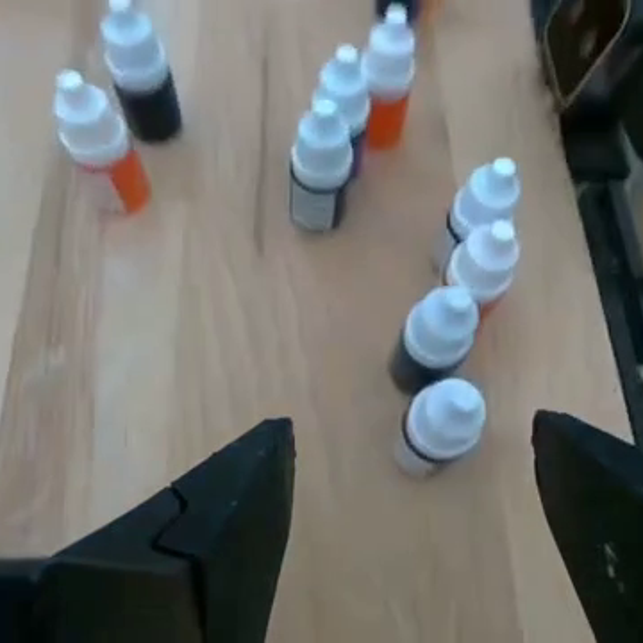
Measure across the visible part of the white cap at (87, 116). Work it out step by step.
Real size ≈ 1.8 cm
Endpoints: (59, 135), (110, 102)
Size in pixels = √((110 − 59)² + (135 − 102)²) = 61 px
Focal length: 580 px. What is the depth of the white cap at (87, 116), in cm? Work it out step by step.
Depth = focal length × real size / size in pixels = 580 × 1.8 / 61 = 17.1 cm
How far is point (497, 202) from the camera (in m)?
0.159
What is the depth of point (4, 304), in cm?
17.7
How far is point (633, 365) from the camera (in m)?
0.195
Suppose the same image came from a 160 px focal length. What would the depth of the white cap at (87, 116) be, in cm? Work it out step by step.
Depth = focal length × real size / size in pixels = 160 × 1.8 / 61 = 4.7 cm
